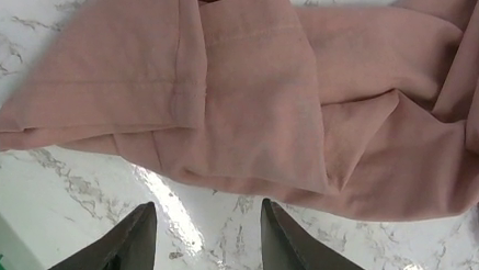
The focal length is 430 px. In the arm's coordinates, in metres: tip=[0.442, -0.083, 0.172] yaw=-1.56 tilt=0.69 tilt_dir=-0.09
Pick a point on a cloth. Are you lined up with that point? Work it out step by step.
Cloth: at (408, 109)
Spot straight below the gripper: (192, 148)
Offset right in the image: about 0.142 m
Offset up in the image: about 0.022 m
Image right, in the arm's axes = (cos(yaw), sin(yaw)) = (cos(-1.56), sin(-1.56)) = (0.011, -1.000)
Image up, in the arm's axes = (-sin(yaw), cos(yaw)) = (1.000, 0.011)
Move = offset right * image right + offset up * image up = 0.142 * (0.011, -1.000) + 0.022 * (1.000, 0.011) = (0.024, -0.142) m
New position = tip + move = (0.442, -0.083) + (0.024, -0.142) = (0.466, -0.225) m
Length of the move = sqrt(0.024^2 + (-0.142)^2) = 0.144 m
Lined up (within 0.02 m)? 0.144 >= 0.02, so no
